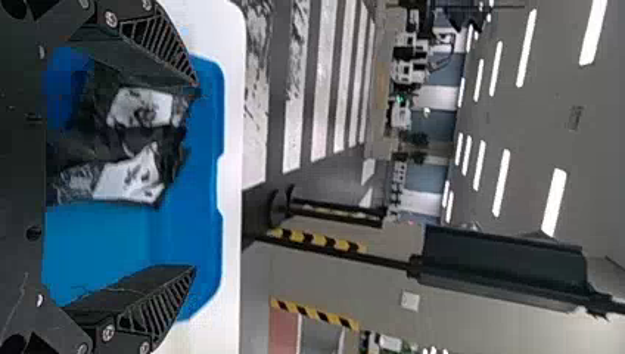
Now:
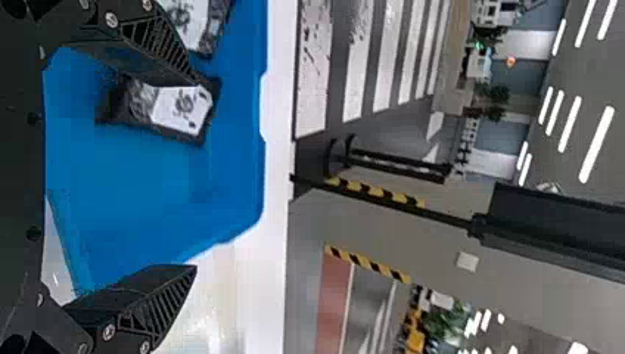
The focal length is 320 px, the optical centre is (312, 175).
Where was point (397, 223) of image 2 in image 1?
[341, 269]
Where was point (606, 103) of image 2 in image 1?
[504, 147]
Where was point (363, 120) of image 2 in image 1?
[302, 170]
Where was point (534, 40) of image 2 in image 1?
[443, 94]
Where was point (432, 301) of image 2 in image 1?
[381, 345]
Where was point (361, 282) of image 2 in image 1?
[310, 332]
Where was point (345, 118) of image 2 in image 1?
[285, 169]
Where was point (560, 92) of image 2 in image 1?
[468, 137]
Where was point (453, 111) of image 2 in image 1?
[383, 157]
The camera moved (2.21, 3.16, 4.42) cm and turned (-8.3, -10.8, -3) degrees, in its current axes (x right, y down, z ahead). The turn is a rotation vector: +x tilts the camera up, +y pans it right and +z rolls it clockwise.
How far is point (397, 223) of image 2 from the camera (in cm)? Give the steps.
Match in image 1: (341, 269)
Lens distortion: small
Corrected for the turn = (341, 269) rotated by (8.3, 10.8, 3) degrees = (398, 226)
Parallax in y = 226 - 223 = 3 px, too small to triangulate
Depth ~ 251.5 cm
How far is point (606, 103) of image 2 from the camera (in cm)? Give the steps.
Match in image 1: (504, 147)
Lens distortion: small
Corrected for the turn = (504, 147) rotated by (8.3, 10.8, 3) degrees = (607, 105)
Parallax in y = 105 - 103 = 2 px, too small to triangulate
Depth ~ 506.9 cm
